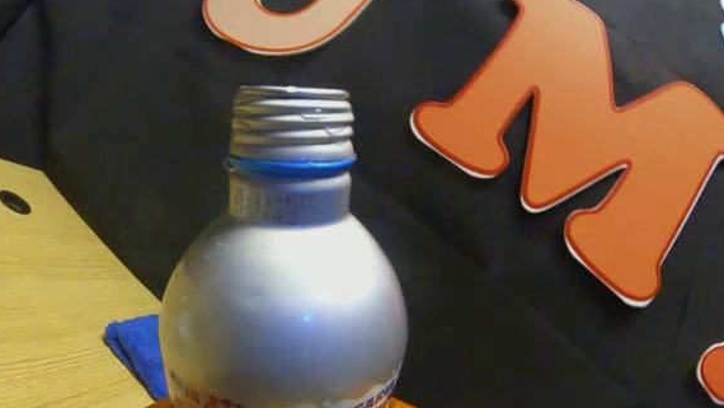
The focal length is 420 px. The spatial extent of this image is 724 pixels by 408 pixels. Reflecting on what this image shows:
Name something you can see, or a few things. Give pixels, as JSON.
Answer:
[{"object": "silver water bottle", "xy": [285, 328]}]

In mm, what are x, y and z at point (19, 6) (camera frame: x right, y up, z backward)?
(-600, 444, -473)

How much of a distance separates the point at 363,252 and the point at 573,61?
1.590ft

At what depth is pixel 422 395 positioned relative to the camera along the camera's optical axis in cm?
42.7

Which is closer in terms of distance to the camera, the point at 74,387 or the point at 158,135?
the point at 74,387

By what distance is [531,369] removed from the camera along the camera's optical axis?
0.40m

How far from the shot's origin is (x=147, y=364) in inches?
12.35

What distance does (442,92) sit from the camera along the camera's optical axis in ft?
1.48

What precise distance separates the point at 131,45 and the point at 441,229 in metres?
0.56

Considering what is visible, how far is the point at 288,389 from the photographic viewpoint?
0.07 metres

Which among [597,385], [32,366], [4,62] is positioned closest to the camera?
[32,366]

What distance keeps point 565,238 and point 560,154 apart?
10.1 cm

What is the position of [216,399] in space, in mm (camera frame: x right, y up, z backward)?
(-28, -45, -70)

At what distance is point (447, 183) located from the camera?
43.6cm

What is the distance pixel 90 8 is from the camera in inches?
20.94

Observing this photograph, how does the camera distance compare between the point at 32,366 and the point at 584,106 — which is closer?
the point at 32,366

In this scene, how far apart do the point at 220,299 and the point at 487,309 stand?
1.304 ft

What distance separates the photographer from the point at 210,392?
0.07m
